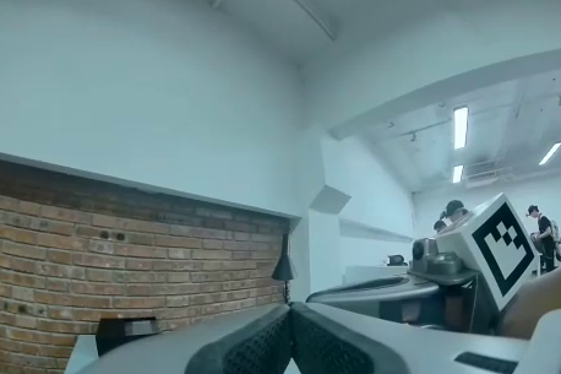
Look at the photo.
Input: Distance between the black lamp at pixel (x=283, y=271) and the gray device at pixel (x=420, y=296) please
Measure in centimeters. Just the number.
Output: 86.6
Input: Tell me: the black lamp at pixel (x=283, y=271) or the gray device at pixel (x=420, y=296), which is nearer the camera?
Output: gray device
